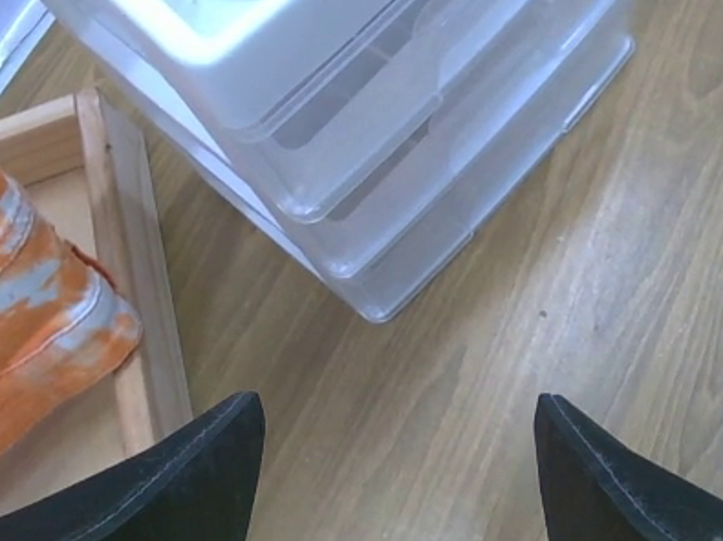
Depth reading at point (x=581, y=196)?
about 40.8 cm

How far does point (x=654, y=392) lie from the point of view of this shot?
about 35.8 cm

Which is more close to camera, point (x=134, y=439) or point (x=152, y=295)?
point (x=134, y=439)

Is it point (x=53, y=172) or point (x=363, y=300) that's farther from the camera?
point (x=53, y=172)

